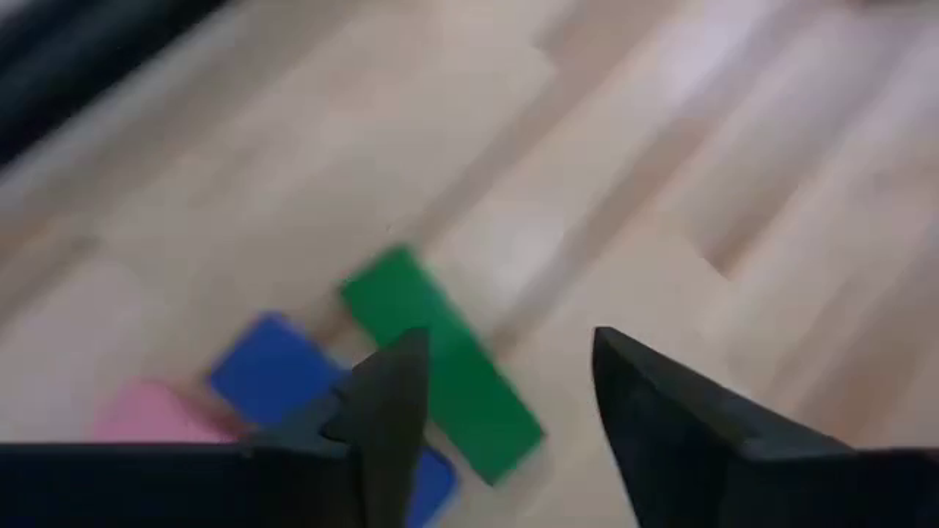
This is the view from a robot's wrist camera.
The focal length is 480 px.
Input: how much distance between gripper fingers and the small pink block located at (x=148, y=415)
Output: 9.5 cm
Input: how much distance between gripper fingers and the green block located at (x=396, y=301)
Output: 4.3 cm
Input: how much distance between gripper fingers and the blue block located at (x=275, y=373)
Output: 6.6 cm
